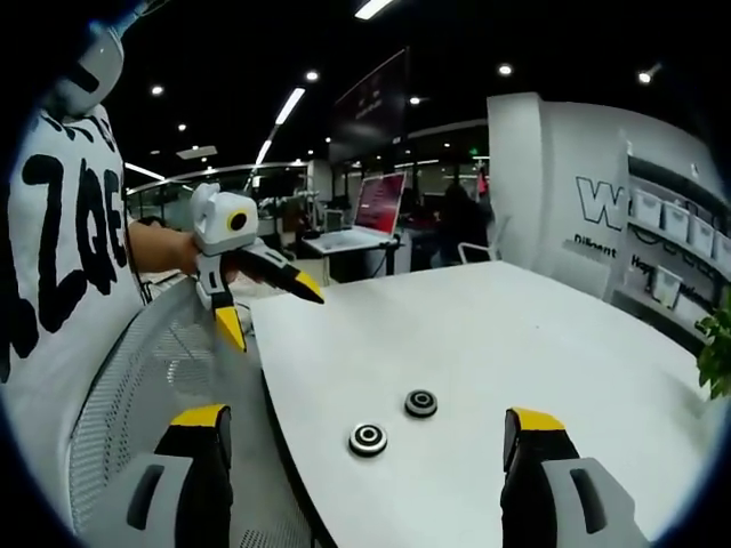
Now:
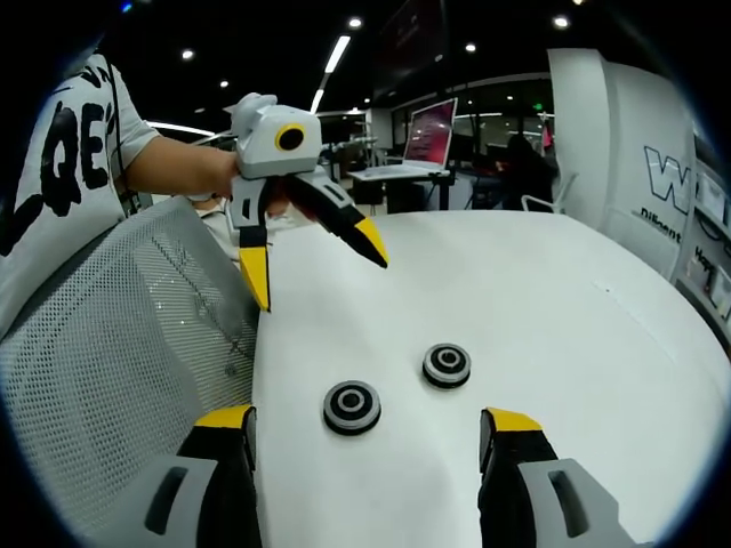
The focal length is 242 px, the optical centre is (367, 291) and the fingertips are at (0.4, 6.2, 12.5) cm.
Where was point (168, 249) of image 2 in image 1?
[182, 333]
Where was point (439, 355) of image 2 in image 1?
[415, 397]
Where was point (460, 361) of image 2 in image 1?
[430, 400]
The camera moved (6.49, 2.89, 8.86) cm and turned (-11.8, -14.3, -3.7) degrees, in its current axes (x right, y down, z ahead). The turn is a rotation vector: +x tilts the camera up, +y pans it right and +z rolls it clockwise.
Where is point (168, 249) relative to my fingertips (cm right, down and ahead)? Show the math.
In image 1: (182, 333)
Lens distortion: too large to triangulate
Depth ≈ 18.3 cm
Right of the camera ≈ -20.5 cm
Down from the camera ≈ -4.3 cm
Offset = (right, down, depth) - fingertips = (-20.5, -4.3, 18.3) - (0.4, 6.2, 12.5) = (-20.9, -10.5, 5.8) cm
If I closed now, would that point be between the fingertips? no
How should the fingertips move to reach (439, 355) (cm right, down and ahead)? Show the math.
In image 1: (415, 397)
Lens distortion: small
Corrected for the turn = (415, 397) rotated by (11.8, 14.3, 3.7) degrees = (471, 352)
Shift in x = 471 - 439 = 32 px
Pixels from centre = 471 - 367 = 104 px
Depth = (focal length × move right - pixels from centre × move ahead) / shift = (242 × 6.49 - 104 × 8.86) / 32 = (1570.58 - 921.44) / 32 = 649.14 / 32 = 20.3 cm
Right of the camera ≈ 6.3 cm
Down from the camera ≈ 5.7 cm
Offset = (right, down, depth) - fingertips = (6.3, 5.7, 20.3) - (0.4, 6.2, 12.5) = (5.9, -0.5, 7.8) cm
If I closed now, would that point be between the fingertips? no
